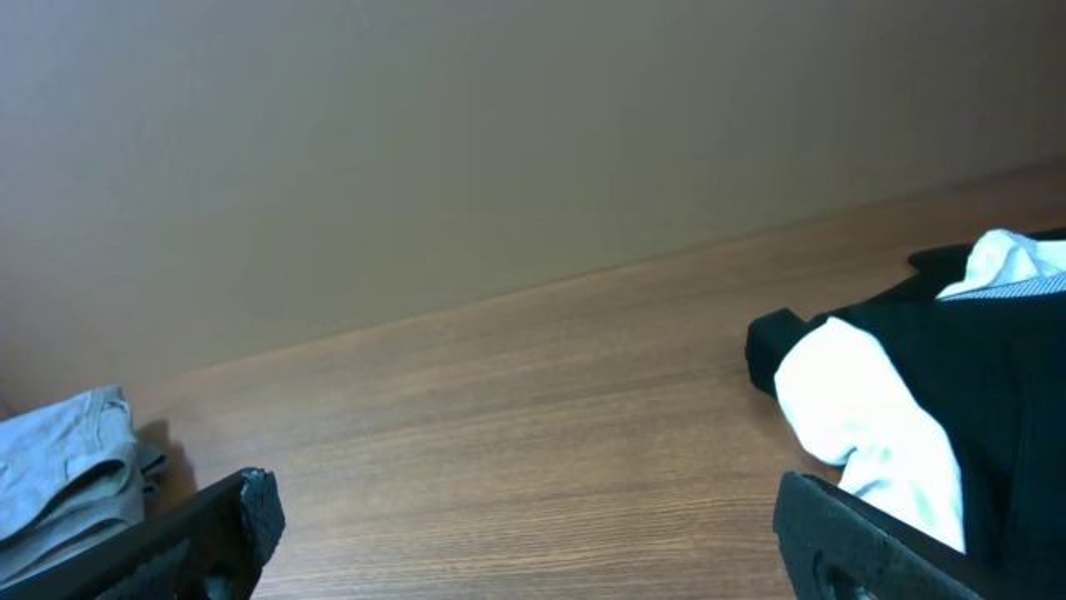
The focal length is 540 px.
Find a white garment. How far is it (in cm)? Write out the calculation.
Pixel: (863, 427)
Edge pixels: (843, 474), (926, 412)
Size in the image = √((926 - 843)² + (474 - 412)²) = 104 px
Physical size ≈ 5.3 cm
Depth = focal length × physical size / size in the image = 540 × 5.3 / 104 = 27.5 cm
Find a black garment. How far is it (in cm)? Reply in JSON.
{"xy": [975, 350], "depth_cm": 32.0}
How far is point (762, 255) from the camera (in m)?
0.54
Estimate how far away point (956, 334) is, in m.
0.34
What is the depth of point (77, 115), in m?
0.60
